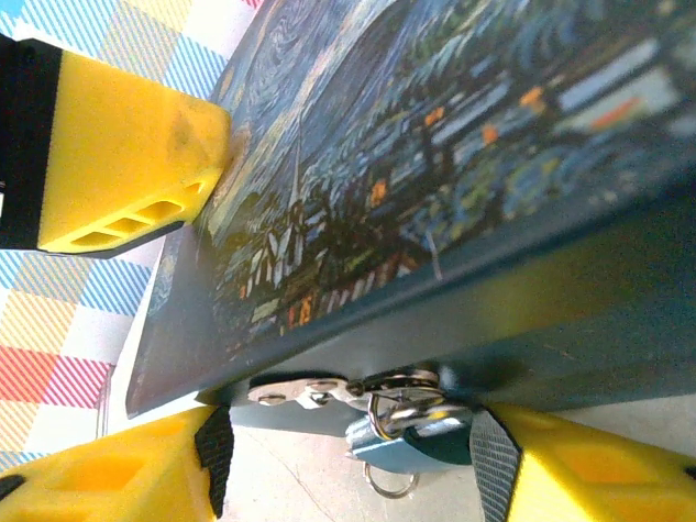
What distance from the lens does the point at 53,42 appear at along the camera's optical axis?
560mm

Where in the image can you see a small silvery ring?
(389, 481)

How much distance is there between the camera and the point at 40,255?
61.4 cm

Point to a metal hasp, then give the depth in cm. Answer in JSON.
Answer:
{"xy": [296, 390], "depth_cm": 7.7}

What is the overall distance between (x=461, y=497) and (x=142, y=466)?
83mm

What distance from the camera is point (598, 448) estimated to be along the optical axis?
70mm

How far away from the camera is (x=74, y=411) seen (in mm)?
694

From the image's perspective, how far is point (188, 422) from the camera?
8.0 cm

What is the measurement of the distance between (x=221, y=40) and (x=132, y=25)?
0.401 feet

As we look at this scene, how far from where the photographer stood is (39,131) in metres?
0.123

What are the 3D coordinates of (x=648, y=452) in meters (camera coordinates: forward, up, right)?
(0.068, -0.030, 0.047)

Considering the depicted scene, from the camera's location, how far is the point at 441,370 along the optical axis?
69 millimetres

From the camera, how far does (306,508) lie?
16.5 cm

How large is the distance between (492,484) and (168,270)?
0.355 ft

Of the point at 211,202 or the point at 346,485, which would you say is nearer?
the point at 211,202

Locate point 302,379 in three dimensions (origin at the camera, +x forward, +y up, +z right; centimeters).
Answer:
(7.3, -2.0, -0.8)

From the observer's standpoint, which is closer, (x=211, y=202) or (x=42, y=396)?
(x=211, y=202)

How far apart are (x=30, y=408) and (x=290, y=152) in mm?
796

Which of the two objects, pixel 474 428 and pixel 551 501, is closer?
pixel 551 501
